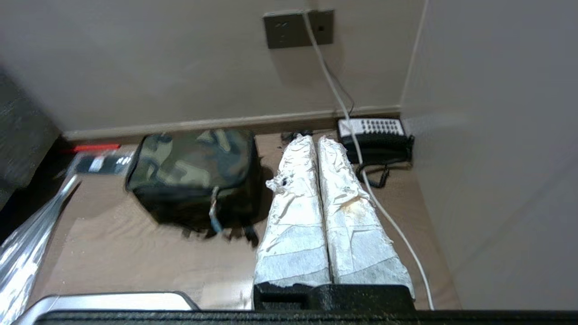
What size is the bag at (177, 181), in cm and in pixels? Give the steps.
True size ≈ 33.7 cm
Endpoints: (126, 178), (261, 188)
Apparent size = √((261 − 126)² + (188 − 178)²) = 135 px
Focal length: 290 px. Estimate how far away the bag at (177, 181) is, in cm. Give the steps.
Depth = focal length × true size ÷ apparent size = 290 × 33.7 ÷ 135 = 72.4 cm
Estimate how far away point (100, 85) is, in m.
0.851
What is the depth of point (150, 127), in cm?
98.2
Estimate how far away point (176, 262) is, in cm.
75.8
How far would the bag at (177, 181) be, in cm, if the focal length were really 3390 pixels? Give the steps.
Depth = focal length × true size ÷ apparent size = 3390 × 33.7 ÷ 135 = 846.2 cm
